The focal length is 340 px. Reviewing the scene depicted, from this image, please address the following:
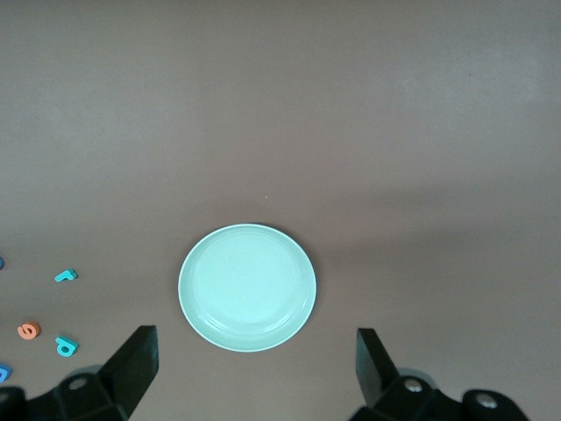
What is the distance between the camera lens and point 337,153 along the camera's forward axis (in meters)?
0.48

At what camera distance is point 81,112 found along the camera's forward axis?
45.5cm

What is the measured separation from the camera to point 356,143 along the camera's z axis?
0.48m

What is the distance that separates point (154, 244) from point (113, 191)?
9.4cm

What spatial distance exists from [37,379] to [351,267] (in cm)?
52.5

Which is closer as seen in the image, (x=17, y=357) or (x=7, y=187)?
(x=7, y=187)

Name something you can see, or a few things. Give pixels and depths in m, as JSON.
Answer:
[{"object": "green plate", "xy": [246, 287], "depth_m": 0.509}]

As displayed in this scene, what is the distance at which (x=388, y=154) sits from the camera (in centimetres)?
48.1

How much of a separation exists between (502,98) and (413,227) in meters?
0.22

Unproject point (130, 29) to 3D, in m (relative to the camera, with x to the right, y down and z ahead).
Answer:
(-0.199, -0.238, 0.437)

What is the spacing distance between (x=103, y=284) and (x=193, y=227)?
164mm

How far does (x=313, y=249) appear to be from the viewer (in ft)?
1.66

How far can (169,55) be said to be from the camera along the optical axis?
0.45 metres

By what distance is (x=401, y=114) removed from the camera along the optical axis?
0.47 m

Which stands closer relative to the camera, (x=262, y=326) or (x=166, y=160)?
(x=166, y=160)

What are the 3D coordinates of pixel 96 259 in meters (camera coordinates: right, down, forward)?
(-0.274, 0.070, 0.497)

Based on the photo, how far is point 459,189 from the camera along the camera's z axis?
1.619 feet

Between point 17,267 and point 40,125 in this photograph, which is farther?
point 17,267
